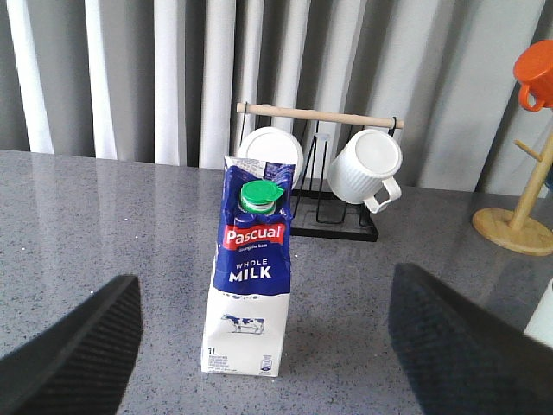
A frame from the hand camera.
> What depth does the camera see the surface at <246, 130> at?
about 70.7 cm
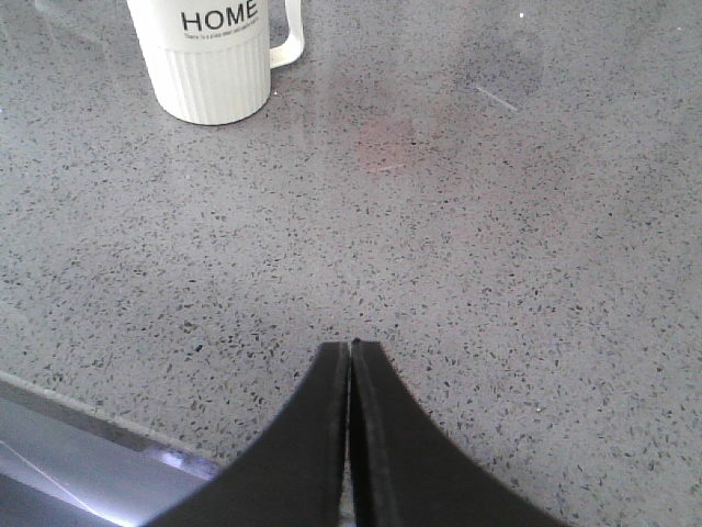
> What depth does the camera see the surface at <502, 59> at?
about 41.6 cm
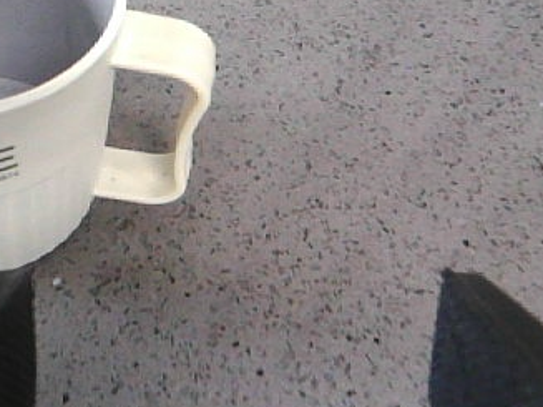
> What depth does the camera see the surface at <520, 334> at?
about 9.6 cm
